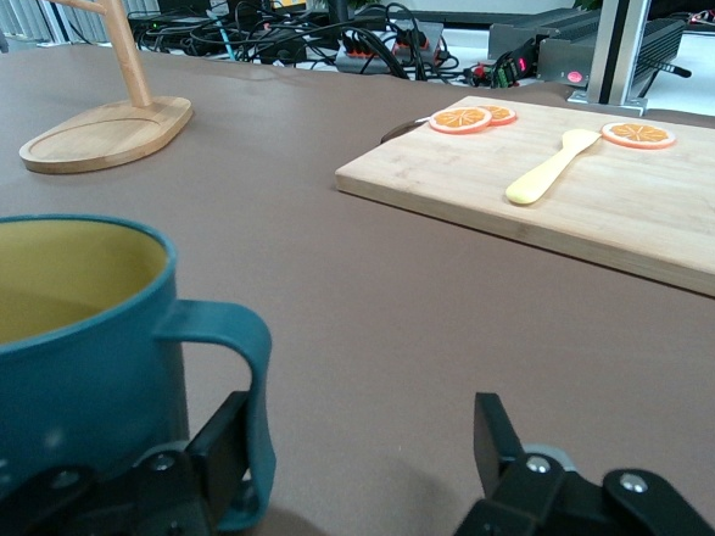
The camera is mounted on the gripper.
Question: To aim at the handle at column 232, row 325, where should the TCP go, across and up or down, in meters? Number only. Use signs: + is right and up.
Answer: (-0.031, +0.046)

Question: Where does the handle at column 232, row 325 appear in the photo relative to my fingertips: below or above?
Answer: above

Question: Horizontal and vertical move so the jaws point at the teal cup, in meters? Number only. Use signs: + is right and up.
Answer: (-0.052, +0.052)

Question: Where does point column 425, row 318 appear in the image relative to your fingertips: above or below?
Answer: above

